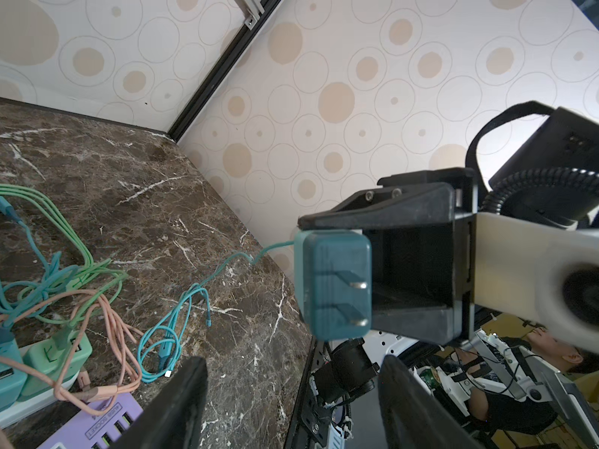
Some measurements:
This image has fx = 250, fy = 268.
Would at least one of these be false in the camera view: 'the white power strip at column 43, row 400 is right of the gripper', 'the gripper is left of the white power strip at column 43, row 400'? Yes.
To move the plug at column 0, row 381 farther from the frame's centre, would a left or right pan of the camera help? Right.
Which way, right or left, would I slide the gripper in a photo edit to move it away from the plug at column 0, row 381? Right.
